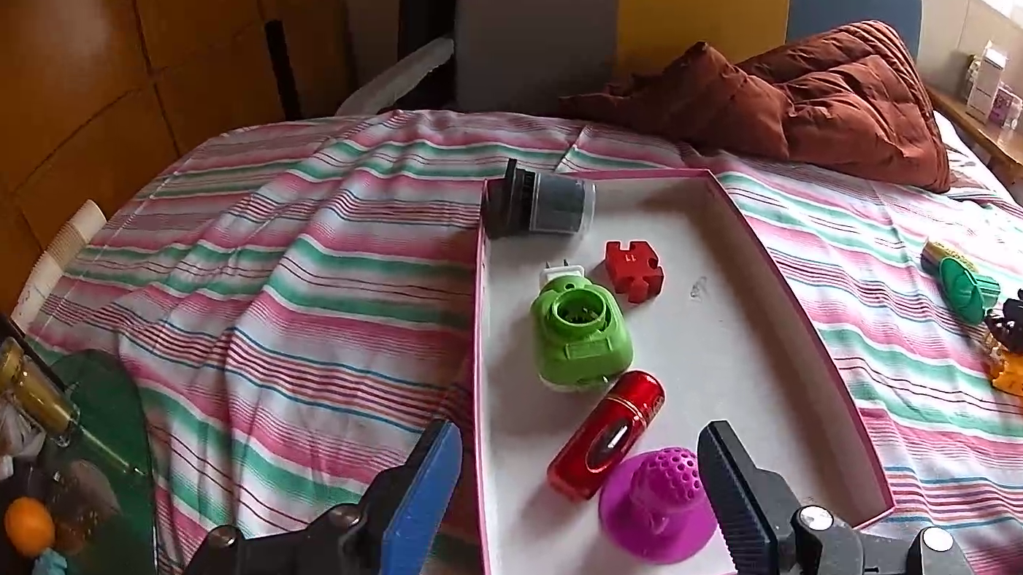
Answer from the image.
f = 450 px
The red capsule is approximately 2.5 centimeters in width.
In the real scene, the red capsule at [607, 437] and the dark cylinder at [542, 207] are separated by 17.3 centimeters, point to point.
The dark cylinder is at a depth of 30.7 centimeters.
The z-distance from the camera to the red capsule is 19.9 centimeters.
